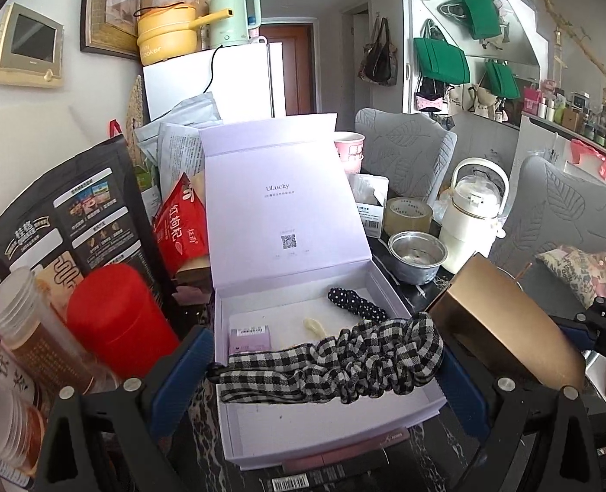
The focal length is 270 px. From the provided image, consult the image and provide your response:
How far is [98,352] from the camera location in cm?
18.0

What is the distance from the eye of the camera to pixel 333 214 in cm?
38.8

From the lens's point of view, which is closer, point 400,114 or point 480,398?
point 480,398

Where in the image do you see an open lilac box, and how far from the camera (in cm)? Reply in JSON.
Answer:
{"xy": [318, 435], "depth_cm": 22.4}

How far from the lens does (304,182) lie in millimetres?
404

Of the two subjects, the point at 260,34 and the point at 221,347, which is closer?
the point at 221,347

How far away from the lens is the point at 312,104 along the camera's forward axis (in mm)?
3545

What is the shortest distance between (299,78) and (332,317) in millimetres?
3861

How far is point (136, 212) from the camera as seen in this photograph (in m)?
0.294

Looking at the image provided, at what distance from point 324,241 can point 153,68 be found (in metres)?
0.882

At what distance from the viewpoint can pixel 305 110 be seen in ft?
11.752

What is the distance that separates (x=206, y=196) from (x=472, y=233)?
1.349 feet

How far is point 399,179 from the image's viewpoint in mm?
719

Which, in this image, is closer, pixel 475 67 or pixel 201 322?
pixel 201 322

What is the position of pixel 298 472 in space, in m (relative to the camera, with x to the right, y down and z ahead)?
(-0.008, 0.213, 0.183)

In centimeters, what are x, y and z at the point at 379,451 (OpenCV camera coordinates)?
(7.0, 19.3, 18.7)

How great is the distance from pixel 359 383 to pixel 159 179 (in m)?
0.565

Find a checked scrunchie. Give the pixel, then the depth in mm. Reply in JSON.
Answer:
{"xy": [335, 366], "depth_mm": 93}

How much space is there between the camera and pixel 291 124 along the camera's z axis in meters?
0.400
